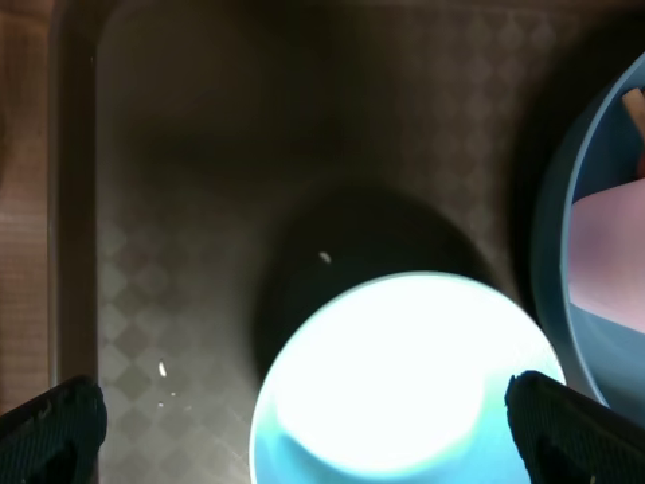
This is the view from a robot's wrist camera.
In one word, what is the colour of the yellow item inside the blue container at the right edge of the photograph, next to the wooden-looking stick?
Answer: Pink
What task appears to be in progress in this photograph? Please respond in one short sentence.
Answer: The task appears to involve handling dishes or similar items on a brown tray.
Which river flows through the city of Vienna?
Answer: The Danube
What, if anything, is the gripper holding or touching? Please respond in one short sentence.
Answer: The gripper's jaws are open and it does not appear to be holding anything, although one jaw overlaps the edge of a pale round dish in the view.
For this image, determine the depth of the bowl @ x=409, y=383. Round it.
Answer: Approximately 20 cm.
